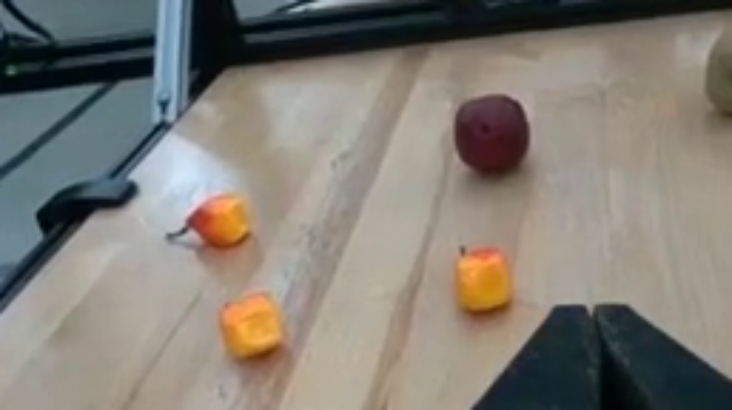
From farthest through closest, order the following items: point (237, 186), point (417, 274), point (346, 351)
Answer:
point (237, 186), point (417, 274), point (346, 351)

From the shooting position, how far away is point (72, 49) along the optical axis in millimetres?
885

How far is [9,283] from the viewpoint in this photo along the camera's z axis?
0.550 m

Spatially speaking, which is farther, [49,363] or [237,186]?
[237,186]

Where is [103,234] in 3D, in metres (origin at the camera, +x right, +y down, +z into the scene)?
(-0.155, 0.018, 0.582)

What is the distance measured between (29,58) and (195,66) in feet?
0.608

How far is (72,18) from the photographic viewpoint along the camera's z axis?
3636 millimetres

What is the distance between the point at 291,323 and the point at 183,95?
0.346 m

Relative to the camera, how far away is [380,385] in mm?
392

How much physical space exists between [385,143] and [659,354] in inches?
20.85

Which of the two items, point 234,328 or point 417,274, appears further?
point 417,274

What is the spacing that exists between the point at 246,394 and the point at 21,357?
135 millimetres

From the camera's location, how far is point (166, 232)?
56.3 centimetres

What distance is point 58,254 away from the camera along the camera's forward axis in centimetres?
56.8

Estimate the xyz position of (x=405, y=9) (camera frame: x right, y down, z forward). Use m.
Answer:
(0.037, -0.169, 0.795)

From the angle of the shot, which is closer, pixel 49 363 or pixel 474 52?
pixel 49 363

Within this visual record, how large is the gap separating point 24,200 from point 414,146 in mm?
2528

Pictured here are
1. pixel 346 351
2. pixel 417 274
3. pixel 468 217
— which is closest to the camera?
pixel 346 351

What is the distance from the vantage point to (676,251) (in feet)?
1.395

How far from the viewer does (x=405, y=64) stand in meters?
0.741

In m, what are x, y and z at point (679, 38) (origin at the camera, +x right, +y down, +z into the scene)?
(0.238, -0.127, 0.668)

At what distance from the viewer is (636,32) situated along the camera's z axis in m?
0.699

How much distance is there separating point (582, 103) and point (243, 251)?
9.61 inches
